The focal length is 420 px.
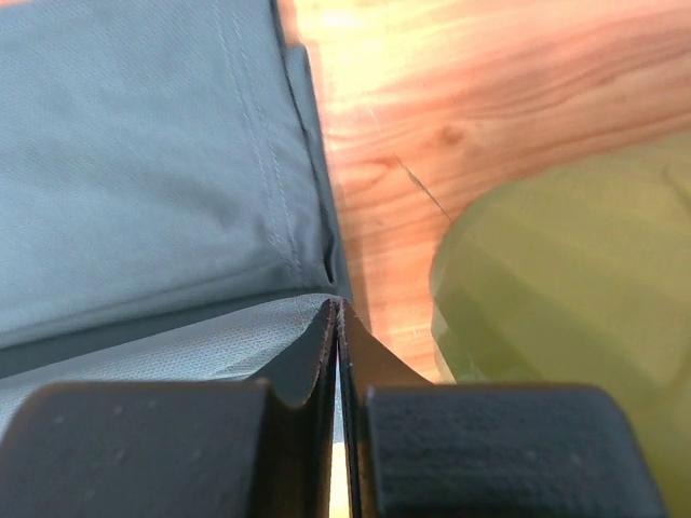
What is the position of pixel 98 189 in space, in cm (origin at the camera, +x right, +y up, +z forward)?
(-10.1, 2.8, 17.3)

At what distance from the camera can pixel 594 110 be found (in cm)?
18.3

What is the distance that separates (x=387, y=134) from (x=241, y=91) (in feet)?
0.204

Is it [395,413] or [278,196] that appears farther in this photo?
[278,196]

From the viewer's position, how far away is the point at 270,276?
0.194 metres

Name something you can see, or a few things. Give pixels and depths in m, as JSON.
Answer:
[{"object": "hem", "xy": [288, 162], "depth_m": 0.178}]

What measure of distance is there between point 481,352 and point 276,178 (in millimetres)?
108

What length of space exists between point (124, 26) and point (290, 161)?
7.8 centimetres

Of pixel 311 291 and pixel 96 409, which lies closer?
pixel 96 409

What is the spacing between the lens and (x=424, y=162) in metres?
0.184

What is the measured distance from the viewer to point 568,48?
0.566 ft

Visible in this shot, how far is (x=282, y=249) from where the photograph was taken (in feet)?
0.630

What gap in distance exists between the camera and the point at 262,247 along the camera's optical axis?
0.625ft

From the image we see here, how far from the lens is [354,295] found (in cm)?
20.5

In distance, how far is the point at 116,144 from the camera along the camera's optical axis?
16.8 cm

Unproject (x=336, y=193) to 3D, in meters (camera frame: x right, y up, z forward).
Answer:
(-0.002, 0.028, 0.186)

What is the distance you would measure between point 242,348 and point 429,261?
0.096 m

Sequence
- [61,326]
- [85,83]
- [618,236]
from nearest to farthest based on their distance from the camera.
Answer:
[618,236] < [85,83] < [61,326]
